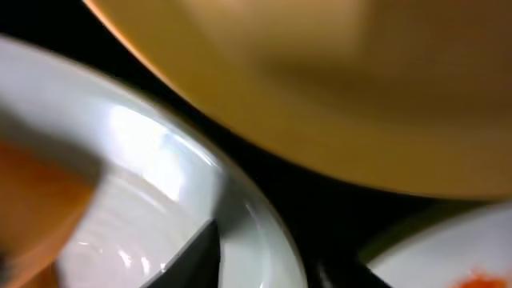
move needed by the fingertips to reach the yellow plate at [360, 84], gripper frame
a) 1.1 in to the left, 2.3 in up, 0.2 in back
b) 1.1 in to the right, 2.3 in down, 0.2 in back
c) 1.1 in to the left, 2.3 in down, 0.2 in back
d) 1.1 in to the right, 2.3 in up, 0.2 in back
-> d
